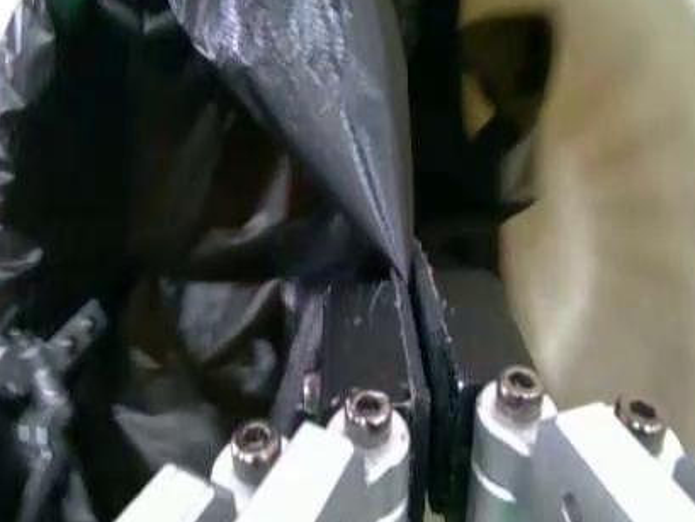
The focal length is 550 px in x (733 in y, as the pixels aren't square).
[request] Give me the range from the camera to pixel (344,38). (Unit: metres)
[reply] That's 0.120 metres.
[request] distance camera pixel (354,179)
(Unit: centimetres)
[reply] Somewhere near 12.1 centimetres.
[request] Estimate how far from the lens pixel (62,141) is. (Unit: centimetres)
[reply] I'd estimate 19.8 centimetres.
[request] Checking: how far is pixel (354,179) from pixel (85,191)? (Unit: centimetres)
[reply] Around 13.3 centimetres.
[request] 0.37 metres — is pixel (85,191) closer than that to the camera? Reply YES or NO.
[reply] YES
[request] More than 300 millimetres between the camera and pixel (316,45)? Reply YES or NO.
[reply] NO
